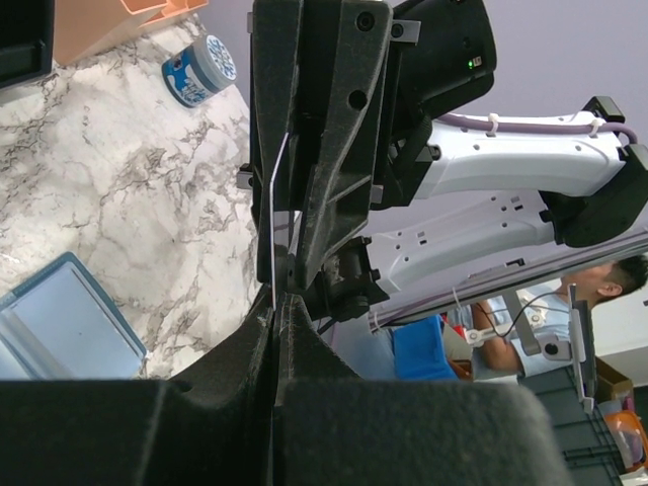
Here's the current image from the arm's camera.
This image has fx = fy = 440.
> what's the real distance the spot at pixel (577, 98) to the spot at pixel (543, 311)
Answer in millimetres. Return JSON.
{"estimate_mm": 385}
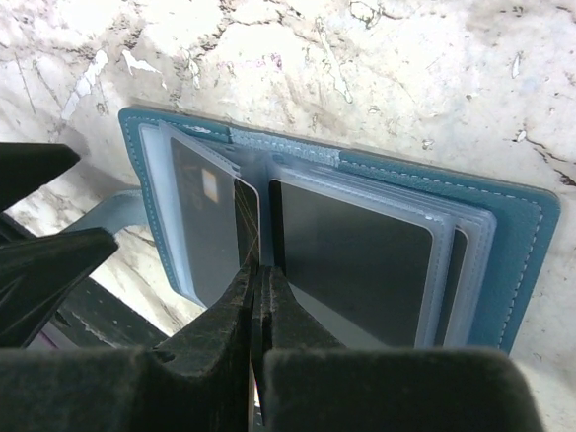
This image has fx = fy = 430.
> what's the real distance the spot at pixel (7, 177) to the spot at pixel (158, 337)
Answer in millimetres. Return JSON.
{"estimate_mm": 142}
